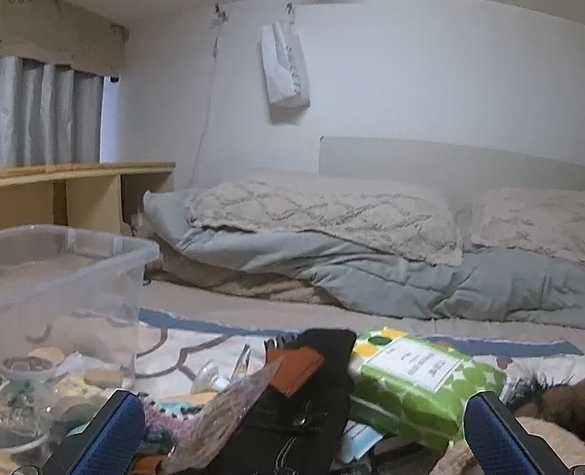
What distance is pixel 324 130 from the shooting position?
1.259 m

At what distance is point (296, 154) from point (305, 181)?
28.0 cm

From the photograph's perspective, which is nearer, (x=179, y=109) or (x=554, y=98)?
(x=554, y=98)

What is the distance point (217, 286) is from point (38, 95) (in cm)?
92.2

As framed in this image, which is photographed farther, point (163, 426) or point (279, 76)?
point (279, 76)

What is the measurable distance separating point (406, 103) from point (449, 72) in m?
0.197

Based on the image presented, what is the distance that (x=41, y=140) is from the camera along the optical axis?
1052 mm

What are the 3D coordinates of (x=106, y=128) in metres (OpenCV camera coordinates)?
(-0.764, -0.470, 1.390)

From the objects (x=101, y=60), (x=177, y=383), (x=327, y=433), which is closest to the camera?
(x=327, y=433)

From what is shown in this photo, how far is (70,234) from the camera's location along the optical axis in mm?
500

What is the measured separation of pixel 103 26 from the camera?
1215 millimetres

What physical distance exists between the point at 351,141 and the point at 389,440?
42.25 inches

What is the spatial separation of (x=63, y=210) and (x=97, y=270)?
1.013 meters

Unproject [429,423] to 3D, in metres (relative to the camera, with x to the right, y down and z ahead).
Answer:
(0.112, 0.148, 0.266)

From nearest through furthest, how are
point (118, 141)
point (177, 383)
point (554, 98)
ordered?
1. point (177, 383)
2. point (554, 98)
3. point (118, 141)

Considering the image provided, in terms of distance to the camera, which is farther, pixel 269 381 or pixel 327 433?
pixel 269 381

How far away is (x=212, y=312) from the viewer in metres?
0.763

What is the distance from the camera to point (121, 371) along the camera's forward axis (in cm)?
45.5

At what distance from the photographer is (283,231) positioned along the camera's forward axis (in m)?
0.873

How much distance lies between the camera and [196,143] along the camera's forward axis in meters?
1.361

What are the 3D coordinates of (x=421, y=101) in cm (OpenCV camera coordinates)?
(42.4, -46.8, 117.2)

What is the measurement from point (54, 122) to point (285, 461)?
1.326 metres

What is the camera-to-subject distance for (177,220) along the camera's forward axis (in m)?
0.914
